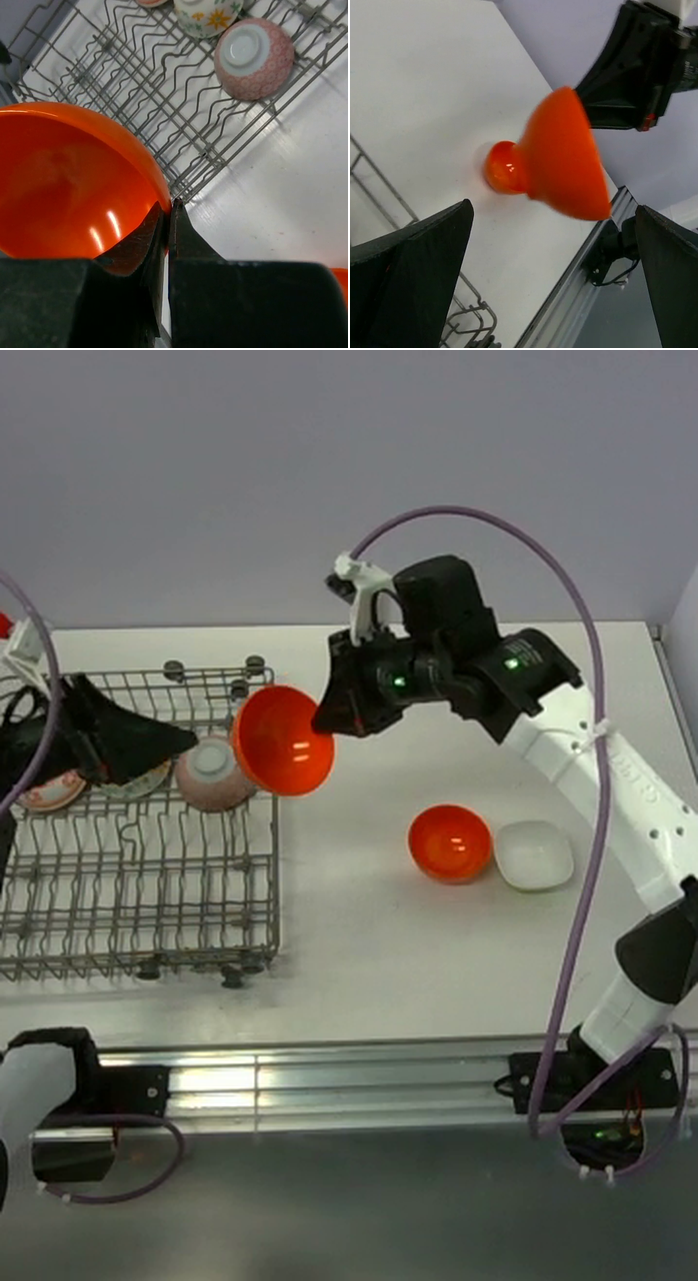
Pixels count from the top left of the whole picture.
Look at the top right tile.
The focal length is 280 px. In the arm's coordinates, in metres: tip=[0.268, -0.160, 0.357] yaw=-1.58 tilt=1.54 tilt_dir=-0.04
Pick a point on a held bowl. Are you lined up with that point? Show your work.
Held bowl: pixel (561, 163)
Where the gripper would land, going straight down: (372, 308)
Error right in the image ≈ 0.015 m
Error up in the image ≈ 0.046 m
Image right, in the arm's axes = (cos(yaw), sin(yaw)) = (cos(-1.58), sin(-1.58)) = (-0.009, -1.000)
Image up, in the arm's axes = (-sin(yaw), cos(yaw)) = (1.000, -0.009)
Move = error right * image right + error up * image up = 0.015 * (-0.009, -1.000) + 0.046 * (1.000, -0.009) = (0.046, -0.015) m
Goal = tip + move = (0.268, -0.160) + (0.046, -0.015) = (0.314, -0.175) m
Distance to move = sqrt(0.046^2 + (-0.015)^2) = 0.048 m
Lined up (within 0.02 m)? 0.048 >= 0.02, so no
